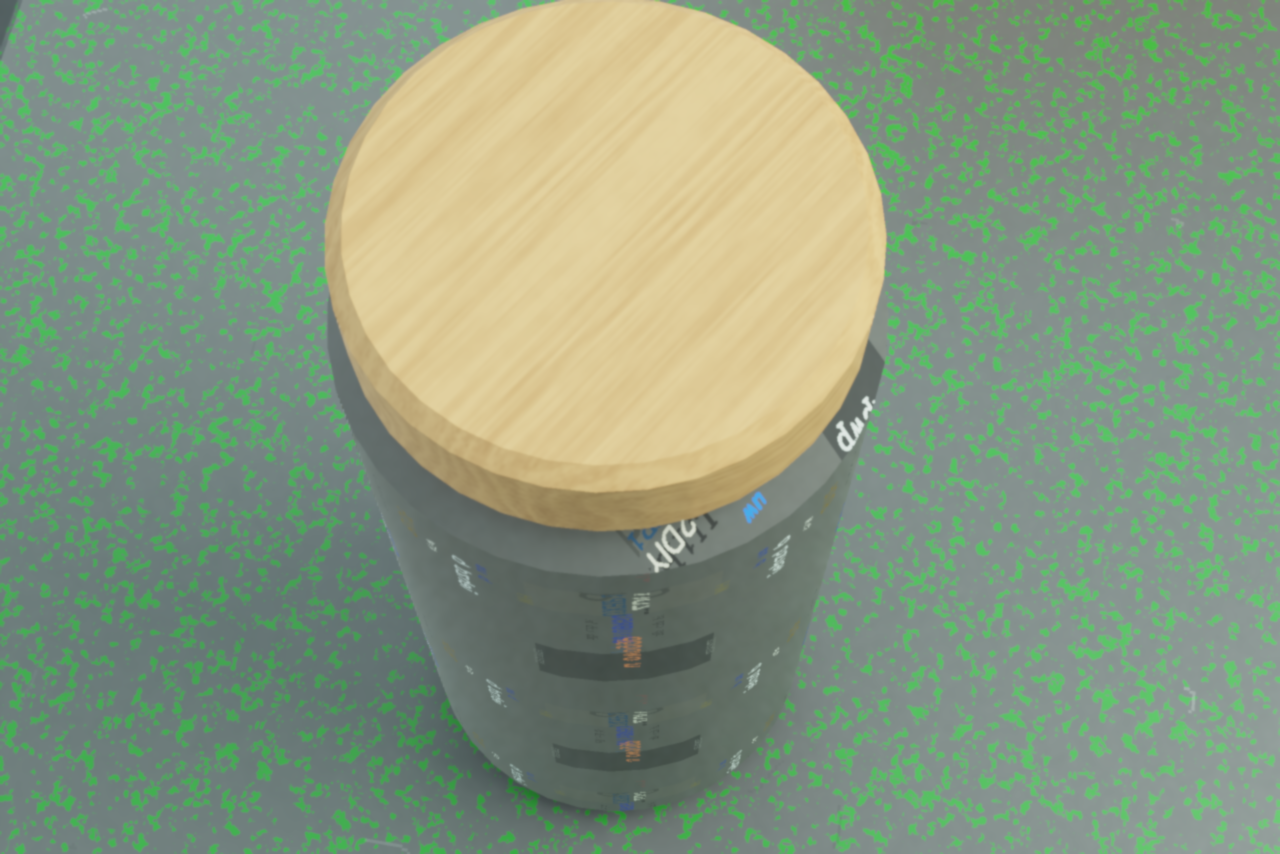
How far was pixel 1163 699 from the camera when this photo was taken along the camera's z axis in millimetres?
320

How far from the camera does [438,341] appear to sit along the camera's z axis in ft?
0.60

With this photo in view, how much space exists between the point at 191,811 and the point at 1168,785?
0.541 ft

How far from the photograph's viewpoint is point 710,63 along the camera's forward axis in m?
0.20

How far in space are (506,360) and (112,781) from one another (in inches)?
6.55

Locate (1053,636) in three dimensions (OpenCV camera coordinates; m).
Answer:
(0.072, 0.037, 0.325)

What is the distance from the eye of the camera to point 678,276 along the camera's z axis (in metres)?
0.19

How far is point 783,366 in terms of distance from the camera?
0.596 ft

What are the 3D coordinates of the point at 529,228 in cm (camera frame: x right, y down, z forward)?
(-1.1, -2.0, 18.8)

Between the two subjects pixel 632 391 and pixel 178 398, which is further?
pixel 178 398

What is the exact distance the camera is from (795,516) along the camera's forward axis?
0.655 ft

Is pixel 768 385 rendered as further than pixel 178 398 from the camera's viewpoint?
No

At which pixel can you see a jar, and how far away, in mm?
(609, 379), 181 mm

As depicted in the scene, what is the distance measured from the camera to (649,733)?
259 mm

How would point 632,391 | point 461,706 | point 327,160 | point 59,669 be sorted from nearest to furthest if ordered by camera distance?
point 632,391
point 461,706
point 59,669
point 327,160

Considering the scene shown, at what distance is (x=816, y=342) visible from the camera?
18.3cm

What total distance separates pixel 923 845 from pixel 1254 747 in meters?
0.06

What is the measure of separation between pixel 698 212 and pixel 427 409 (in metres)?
0.03
